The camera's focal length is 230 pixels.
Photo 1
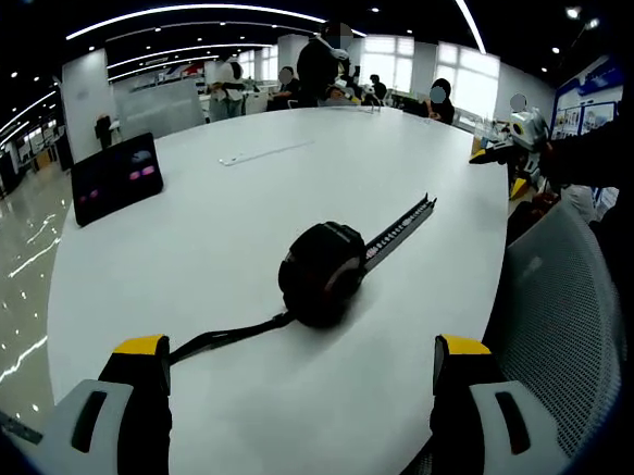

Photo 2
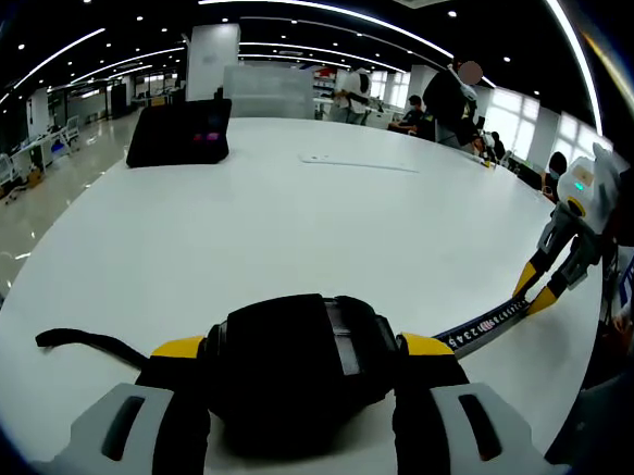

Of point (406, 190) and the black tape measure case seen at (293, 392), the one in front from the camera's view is the black tape measure case seen at (293, 392).
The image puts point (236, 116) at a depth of 879 mm.
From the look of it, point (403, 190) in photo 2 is 409 mm from the camera.
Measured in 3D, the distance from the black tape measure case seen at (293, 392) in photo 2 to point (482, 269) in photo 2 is 295 mm.
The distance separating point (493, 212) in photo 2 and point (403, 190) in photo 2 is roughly 257 mm.
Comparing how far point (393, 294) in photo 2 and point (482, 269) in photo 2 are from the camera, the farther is point (482, 269) in photo 2.
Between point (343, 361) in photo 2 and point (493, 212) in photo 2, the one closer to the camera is point (343, 361) in photo 2.
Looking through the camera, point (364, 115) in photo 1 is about 1172 mm away.
